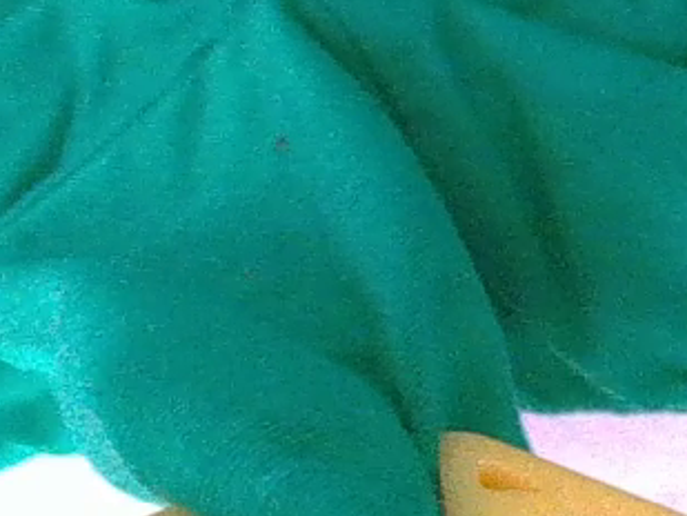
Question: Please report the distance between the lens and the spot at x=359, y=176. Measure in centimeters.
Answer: About 14.8 centimeters from the camera.

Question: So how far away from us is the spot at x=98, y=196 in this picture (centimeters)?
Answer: The depth is 20.0 centimeters.

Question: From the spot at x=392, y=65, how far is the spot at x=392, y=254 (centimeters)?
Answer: Around 4.3 centimeters, point to point.

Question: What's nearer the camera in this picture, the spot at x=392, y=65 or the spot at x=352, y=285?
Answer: The spot at x=352, y=285 is closest.

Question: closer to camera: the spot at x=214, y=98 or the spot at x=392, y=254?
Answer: The spot at x=392, y=254.

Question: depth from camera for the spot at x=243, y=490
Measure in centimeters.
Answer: It's 8.0 centimeters away.

